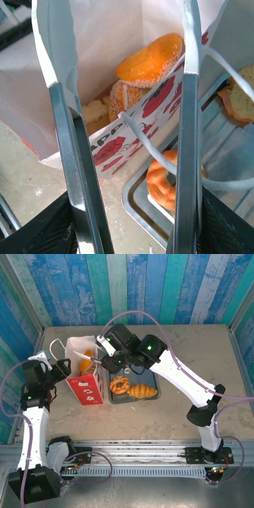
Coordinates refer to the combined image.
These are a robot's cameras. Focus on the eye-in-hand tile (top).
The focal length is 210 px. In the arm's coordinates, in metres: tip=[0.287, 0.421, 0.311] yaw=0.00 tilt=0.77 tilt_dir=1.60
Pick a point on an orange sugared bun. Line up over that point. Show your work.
Orange sugared bun: pixel (150, 57)
Spot straight below the gripper: (142, 189)
Error right in the image ≈ 0.015 m
Error up in the image ≈ 0.166 m
Image right, in the arm's axes = (cos(yaw), sin(yaw)) = (cos(0.00), sin(0.00)) = (1.000, 0.000)
Image up, in the arm's axes = (-sin(yaw), cos(yaw)) = (0.000, 1.000)
Move = error right × image right + error up × image up = 0.015 × (1.000, 0.000) + 0.166 × (0.000, 1.000) = (0.015, 0.166) m
New position = tip + move = (0.287, 0.421) + (0.015, 0.166) = (0.302, 0.587) m
Distance to move = √(0.015² + 0.166²) = 0.167 m
Lined up already (within 0.02 m)? 0.167 ≥ 0.02, so no
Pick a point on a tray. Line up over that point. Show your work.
Tray: pixel (239, 158)
Spot straight below the gripper: (142, 189)
Error right in the image ≈ 0.183 m
Error up in the image ≈ 0.053 m
Image right, in the arm's axes = (cos(yaw), sin(yaw)) = (cos(0.00), sin(0.00)) = (1.000, 0.000)
Image up, in the arm's axes = (-sin(yaw), cos(yaw)) = (0.000, 1.000)
Move = error right × image right + error up × image up = 0.183 × (1.000, 0.000) + 0.053 × (0.000, 1.000) = (0.183, 0.053) m
New position = tip + move = (0.287, 0.421) + (0.183, 0.053) = (0.470, 0.474) m
Distance to move = √(0.183² + 0.053²) = 0.191 m
Lined up already (within 0.02 m)? 0.191 ≥ 0.02, so no
